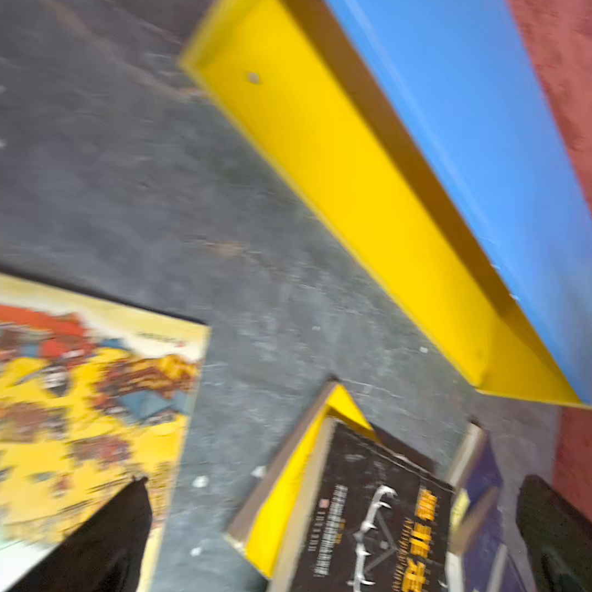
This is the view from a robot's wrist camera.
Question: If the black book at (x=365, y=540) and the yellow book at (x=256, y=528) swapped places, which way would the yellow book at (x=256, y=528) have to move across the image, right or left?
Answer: Right

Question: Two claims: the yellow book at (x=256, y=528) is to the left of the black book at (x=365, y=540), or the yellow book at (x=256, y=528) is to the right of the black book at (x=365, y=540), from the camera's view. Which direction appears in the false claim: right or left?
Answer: Right

